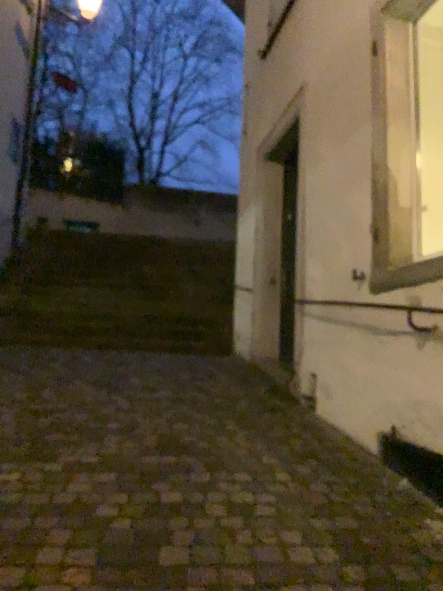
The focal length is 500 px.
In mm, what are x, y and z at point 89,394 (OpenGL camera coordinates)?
(-899, -727, -3434)

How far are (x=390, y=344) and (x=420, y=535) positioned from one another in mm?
958

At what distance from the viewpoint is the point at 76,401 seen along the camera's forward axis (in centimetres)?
324

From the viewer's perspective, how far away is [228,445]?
2572 mm

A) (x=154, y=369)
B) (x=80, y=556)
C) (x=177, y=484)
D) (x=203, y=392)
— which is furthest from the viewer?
(x=154, y=369)

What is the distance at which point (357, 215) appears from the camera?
2967 mm

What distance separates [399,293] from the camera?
2504 mm

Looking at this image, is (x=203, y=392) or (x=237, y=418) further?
(x=203, y=392)

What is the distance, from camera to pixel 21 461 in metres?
2.23

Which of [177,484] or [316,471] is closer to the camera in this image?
[177,484]

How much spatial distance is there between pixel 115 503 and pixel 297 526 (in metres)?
0.67

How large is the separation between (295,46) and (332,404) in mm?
3006

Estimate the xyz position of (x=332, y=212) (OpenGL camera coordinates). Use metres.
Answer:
(0.75, 0.51, -3.33)

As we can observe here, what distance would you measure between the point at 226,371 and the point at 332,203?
6.06 feet

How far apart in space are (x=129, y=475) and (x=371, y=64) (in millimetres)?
2572

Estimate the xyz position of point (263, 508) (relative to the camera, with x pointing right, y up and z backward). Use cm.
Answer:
(16, -83, -190)

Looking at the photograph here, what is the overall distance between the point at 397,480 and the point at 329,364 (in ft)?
3.28

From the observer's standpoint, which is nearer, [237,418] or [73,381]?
[237,418]

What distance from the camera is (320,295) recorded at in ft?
11.2

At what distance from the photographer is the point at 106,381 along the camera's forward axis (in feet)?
12.6

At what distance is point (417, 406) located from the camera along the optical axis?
7.42 feet

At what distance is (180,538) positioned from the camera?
1.65 metres

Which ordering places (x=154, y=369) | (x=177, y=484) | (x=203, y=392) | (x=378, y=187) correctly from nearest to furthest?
(x=177, y=484), (x=378, y=187), (x=203, y=392), (x=154, y=369)
